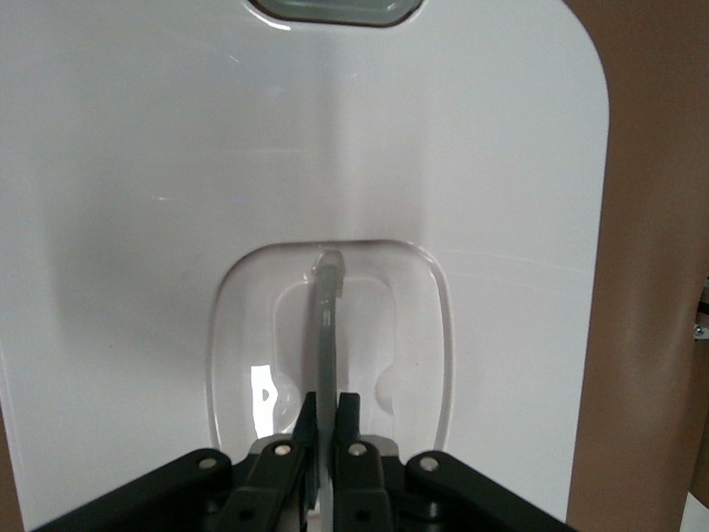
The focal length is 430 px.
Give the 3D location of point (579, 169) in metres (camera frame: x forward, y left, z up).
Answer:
(0.215, -0.112, 0.051)

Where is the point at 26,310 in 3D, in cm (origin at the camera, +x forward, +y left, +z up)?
(14.7, 11.5, -1.4)

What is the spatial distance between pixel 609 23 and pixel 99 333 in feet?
1.452

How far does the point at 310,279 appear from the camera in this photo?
0.162 m

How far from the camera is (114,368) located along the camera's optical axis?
15.8 centimetres

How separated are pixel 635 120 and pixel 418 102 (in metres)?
0.317

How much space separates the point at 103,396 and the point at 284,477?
95mm

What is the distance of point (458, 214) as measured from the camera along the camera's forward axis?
0.199 metres

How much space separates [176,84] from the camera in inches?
5.67

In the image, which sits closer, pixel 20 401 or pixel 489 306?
pixel 20 401

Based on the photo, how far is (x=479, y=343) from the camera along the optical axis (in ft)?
0.692

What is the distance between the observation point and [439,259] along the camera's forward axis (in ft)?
0.657

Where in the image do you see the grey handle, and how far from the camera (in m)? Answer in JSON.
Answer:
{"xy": [327, 334], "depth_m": 0.127}

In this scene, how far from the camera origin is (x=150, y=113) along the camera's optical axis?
145mm

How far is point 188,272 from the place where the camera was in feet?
0.532

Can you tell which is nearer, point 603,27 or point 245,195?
point 245,195

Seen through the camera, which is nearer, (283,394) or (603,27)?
(283,394)

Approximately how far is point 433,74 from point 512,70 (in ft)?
0.131
